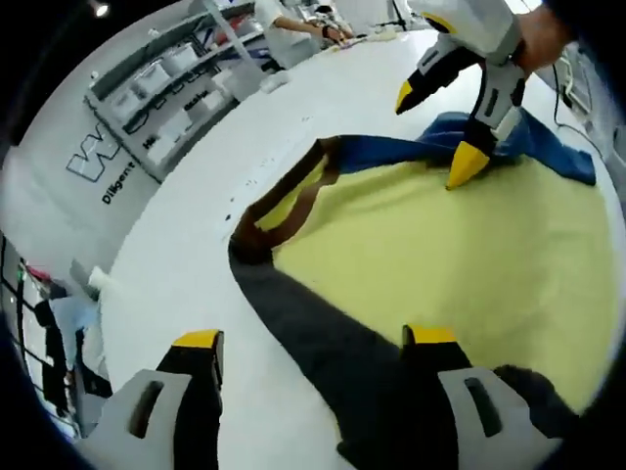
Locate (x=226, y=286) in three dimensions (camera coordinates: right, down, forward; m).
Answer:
(-0.096, 0.055, 0.200)

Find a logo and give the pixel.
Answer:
[85,166]

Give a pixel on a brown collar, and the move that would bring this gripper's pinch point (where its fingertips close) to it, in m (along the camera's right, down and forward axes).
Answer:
(284,211), offset (-0.029, -0.073, 0.074)

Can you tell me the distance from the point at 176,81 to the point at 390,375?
2.713 m

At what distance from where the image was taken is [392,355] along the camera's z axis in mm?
107

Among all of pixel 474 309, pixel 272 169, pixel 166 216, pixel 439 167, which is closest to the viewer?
pixel 474 309

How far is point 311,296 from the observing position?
0.151 meters

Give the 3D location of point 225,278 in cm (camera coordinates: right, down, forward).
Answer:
(-9.9, 4.8, 20.6)

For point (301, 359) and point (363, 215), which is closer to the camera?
point (301, 359)

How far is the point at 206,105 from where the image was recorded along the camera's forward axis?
5.163 ft

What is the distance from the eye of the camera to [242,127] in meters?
0.492

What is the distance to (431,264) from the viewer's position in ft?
0.435

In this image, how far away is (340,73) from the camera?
481 mm

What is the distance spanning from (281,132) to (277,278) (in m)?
0.301

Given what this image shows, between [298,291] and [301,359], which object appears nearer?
[301,359]

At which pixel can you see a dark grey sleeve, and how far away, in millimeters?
(313, 333), 129 millimeters

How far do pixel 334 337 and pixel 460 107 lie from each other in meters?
0.348

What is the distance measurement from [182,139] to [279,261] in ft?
6.263

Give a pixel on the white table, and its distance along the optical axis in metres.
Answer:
(176, 255), 0.277 metres

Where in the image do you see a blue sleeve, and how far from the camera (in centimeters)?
[430,149], 17.1 centimeters

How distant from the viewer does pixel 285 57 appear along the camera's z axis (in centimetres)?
94.3

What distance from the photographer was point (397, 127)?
23.6cm

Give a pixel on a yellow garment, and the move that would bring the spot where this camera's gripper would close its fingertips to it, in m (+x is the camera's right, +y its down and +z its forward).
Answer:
(440,245), offset (0.096, -0.042, 0.012)
